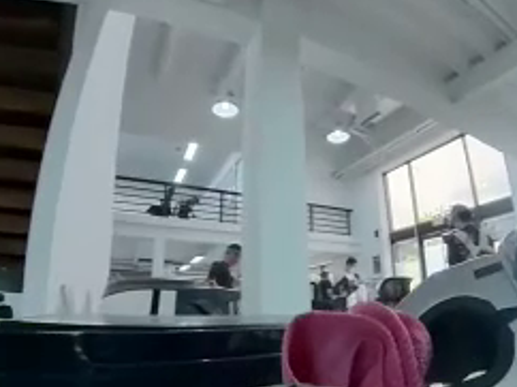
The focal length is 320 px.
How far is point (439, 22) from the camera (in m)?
1.752
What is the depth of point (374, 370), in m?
0.131
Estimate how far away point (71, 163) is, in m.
1.267
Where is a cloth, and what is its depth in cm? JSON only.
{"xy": [357, 349], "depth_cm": 14.0}
